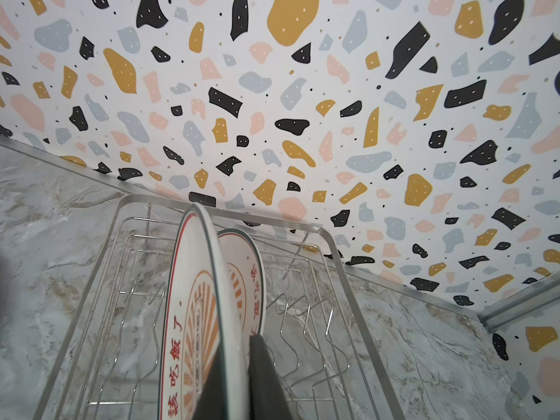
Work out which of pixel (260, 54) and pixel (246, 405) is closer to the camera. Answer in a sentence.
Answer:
Pixel (246, 405) sits closer.
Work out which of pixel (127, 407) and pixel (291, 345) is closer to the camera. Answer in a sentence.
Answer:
Pixel (127, 407) sits closer.
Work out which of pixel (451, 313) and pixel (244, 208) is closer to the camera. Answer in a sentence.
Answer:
Pixel (244, 208) sits closer.
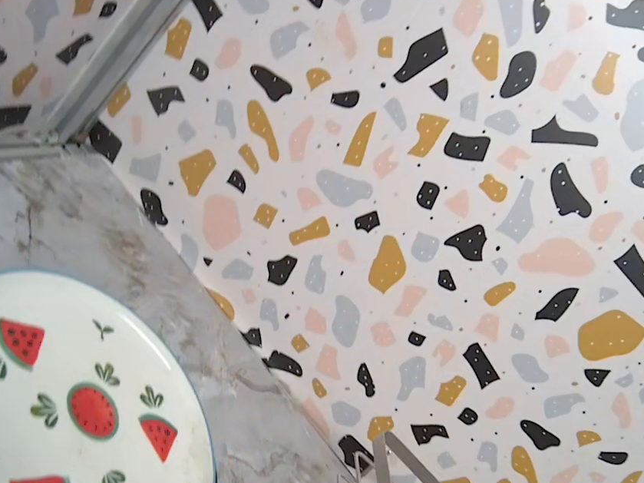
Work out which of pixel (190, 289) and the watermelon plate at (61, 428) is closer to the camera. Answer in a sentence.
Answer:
The watermelon plate at (61, 428) sits closer.
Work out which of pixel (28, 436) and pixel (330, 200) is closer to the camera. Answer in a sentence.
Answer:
Pixel (28, 436) sits closer.
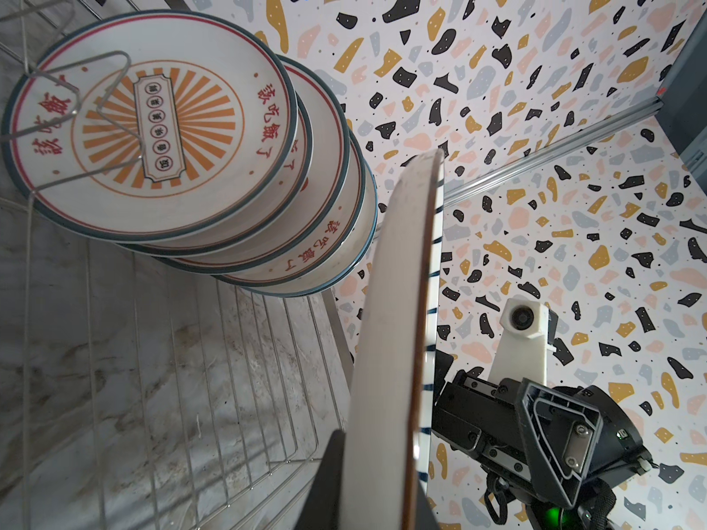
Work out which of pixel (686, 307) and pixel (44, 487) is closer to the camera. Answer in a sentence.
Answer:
Pixel (44, 487) sits closer.
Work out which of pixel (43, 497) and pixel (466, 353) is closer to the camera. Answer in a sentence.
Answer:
Pixel (43, 497) sits closer.
